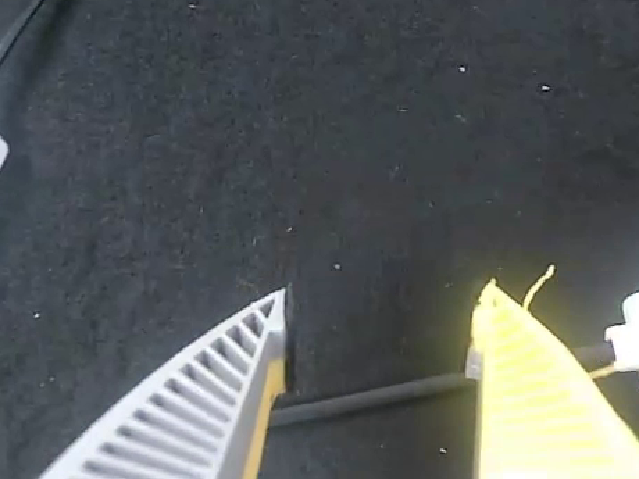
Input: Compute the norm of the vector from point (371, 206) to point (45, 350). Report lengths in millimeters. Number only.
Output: 101
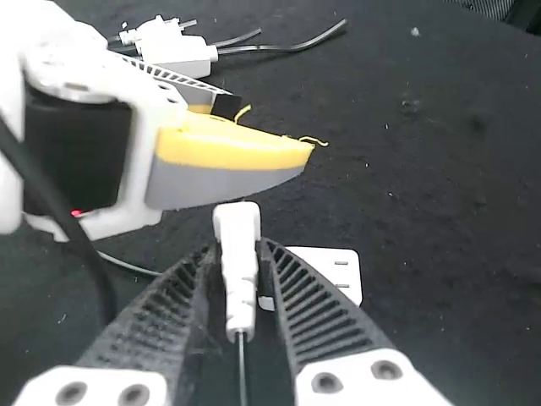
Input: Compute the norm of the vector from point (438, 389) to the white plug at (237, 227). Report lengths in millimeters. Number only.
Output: 125
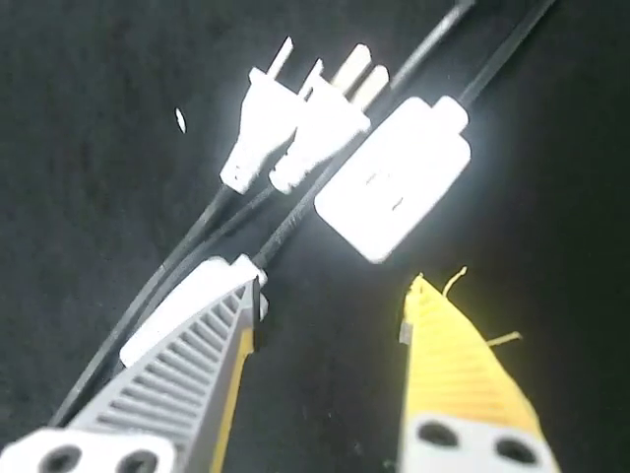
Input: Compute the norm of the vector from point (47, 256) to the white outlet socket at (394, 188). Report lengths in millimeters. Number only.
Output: 132
